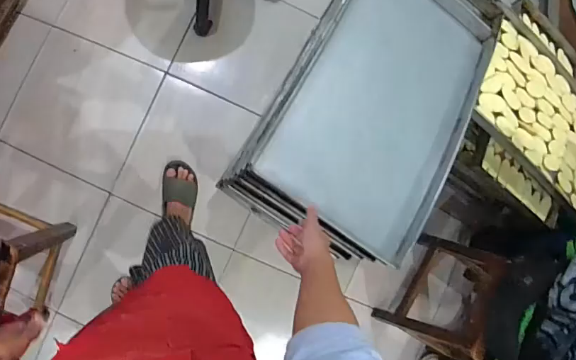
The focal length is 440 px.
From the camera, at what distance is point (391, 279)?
1429 mm

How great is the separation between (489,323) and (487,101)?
1.723 feet

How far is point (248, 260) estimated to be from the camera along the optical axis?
130.4 cm

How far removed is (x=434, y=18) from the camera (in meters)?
0.932

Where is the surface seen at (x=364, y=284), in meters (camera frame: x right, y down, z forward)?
(0.268, 0.343, 1.429)

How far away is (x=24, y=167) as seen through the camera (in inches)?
43.89

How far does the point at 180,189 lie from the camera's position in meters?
1.232

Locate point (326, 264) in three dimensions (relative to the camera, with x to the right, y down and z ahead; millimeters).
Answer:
(57, 117, 605)

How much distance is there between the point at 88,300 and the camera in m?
1.161

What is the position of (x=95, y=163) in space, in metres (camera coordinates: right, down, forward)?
(-0.553, -0.045, 1.175)

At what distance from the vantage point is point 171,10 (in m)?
1.269

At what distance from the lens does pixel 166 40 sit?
4.151ft

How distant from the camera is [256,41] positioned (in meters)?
1.371
